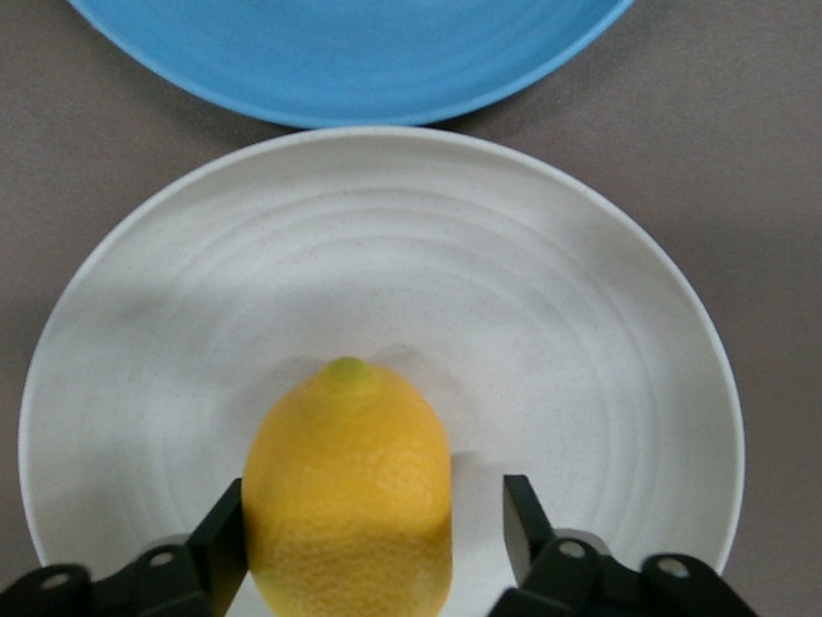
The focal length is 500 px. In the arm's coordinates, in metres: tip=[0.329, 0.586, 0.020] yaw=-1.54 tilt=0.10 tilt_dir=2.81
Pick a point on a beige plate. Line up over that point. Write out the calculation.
Beige plate: pixel (578, 360)
Going straight down, the gripper lands at: (381, 491)
Error right in the image: about 0.064 m
Error up in the image: about 0.042 m
Image right, in the arm's axes = (cos(yaw), sin(yaw)) = (cos(-1.54), sin(-1.54)) = (0.031, -1.000)
Image up, in the arm's axes = (-sin(yaw), cos(yaw)) = (1.000, 0.031)
Move = error right * image right + error up * image up = 0.064 * (0.031, -1.000) + 0.042 * (1.000, 0.031) = (0.044, -0.063) m
Target = tip + move = (0.329, 0.586) + (0.044, -0.063) = (0.373, 0.523) m
Length of the move = sqrt(0.044^2 + (-0.063)^2) = 0.077 m
Lined up already (within 0.02 m)? 0.077 >= 0.02, so no
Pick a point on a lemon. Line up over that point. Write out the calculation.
Lemon: pixel (349, 489)
Going straight down, the gripper lands at: (381, 491)
Error right in the image: about -0.004 m
Error up in the image: about 0.022 m
Image right, in the arm's axes = (cos(yaw), sin(yaw)) = (cos(-1.54), sin(-1.54)) = (0.031, -1.000)
Image up, in the arm's axes = (-sin(yaw), cos(yaw)) = (1.000, 0.031)
Move = error right * image right + error up * image up = -0.004 * (0.031, -1.000) + 0.022 * (1.000, 0.031) = (0.022, 0.005) m
Target = tip + move = (0.329, 0.586) + (0.022, 0.005) = (0.351, 0.591) m
Length of the move = sqrt(0.022^2 + 0.005^2) = 0.023 m
Lined up already (within 0.02 m)? 0.023 >= 0.02, so no
